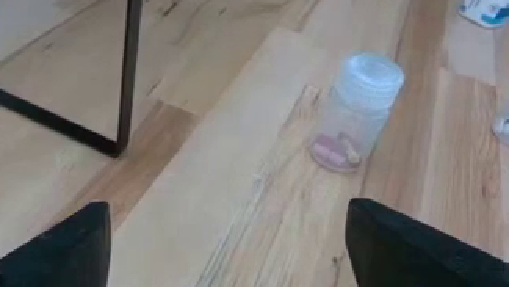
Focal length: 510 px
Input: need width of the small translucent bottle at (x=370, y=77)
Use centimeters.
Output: Around 3.2 centimeters across.
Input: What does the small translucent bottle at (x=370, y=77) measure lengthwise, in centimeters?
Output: Probably 6.9 centimeters.
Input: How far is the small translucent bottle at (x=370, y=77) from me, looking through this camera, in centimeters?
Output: I'd estimate 26.0 centimeters.
